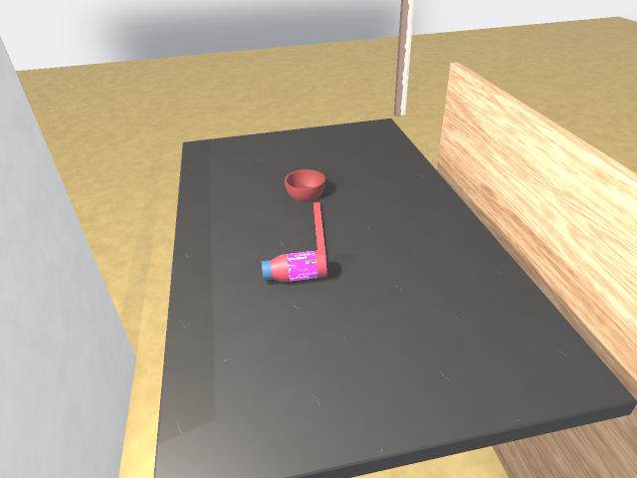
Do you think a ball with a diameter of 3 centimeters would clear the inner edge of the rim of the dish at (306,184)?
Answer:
Yes.
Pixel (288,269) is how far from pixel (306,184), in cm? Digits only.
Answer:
30
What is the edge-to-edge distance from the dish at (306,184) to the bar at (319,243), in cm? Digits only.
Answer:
1
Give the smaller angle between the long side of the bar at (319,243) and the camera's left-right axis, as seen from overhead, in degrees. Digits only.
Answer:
87
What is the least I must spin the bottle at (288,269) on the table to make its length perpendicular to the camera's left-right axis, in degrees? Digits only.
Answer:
83
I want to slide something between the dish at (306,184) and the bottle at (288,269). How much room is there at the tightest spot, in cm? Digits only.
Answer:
19
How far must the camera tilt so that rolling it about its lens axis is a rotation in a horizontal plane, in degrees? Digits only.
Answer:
53
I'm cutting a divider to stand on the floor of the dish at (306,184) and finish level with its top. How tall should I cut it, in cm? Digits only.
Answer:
3
